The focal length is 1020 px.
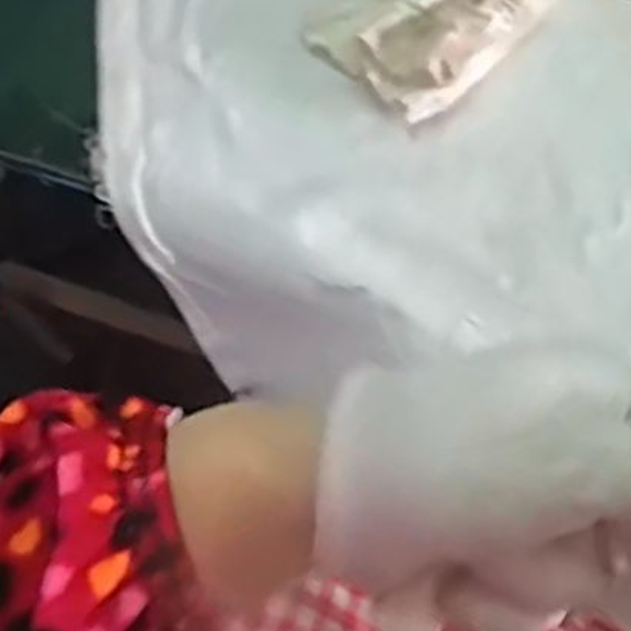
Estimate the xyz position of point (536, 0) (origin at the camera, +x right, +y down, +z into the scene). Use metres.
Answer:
(0.115, -0.165, 0.521)

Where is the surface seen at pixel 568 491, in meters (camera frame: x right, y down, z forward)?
(0.061, 0.042, 0.240)

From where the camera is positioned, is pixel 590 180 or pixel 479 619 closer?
pixel 479 619

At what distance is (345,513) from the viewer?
254 millimetres

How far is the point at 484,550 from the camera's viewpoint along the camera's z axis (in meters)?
0.251

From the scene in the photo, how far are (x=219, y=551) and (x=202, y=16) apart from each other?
361mm

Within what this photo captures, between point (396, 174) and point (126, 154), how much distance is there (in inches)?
5.23

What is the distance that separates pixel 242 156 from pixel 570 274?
0.568ft

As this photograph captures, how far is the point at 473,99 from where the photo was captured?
512 mm

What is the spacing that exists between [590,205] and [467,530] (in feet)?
0.889

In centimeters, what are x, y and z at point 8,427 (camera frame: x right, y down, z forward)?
(-8.1, 3.0, 28.5)

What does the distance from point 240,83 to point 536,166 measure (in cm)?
15.9

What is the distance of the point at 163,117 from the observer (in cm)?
52.6

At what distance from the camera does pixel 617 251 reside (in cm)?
46.6

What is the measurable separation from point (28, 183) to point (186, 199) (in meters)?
0.581

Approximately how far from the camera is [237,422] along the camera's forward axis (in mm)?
278

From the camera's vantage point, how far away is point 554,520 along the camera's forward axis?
245mm

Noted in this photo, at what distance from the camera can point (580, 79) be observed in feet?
1.658

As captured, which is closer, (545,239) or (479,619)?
(479,619)

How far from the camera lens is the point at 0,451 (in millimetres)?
281
